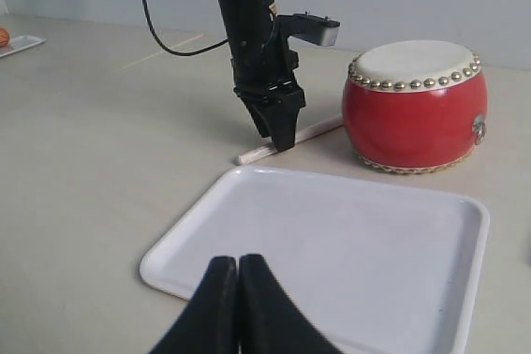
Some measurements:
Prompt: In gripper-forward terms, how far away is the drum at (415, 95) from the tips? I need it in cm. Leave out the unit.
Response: 31.8

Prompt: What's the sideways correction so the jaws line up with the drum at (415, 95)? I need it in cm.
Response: right by 17.2

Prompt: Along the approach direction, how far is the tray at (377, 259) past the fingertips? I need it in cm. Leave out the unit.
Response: 22.9

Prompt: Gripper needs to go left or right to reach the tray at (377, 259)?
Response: right

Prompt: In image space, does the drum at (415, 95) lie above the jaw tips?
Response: yes

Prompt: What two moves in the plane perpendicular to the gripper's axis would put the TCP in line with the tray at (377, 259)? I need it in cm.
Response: right by 12.3 / down by 13.7

